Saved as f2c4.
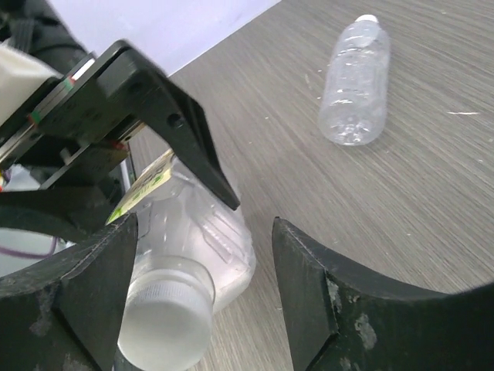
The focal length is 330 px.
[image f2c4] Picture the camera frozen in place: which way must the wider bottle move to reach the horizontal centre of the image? Left.
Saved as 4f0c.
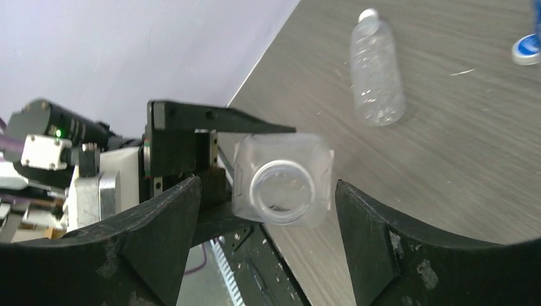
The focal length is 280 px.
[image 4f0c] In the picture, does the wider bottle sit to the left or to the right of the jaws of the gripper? Right.
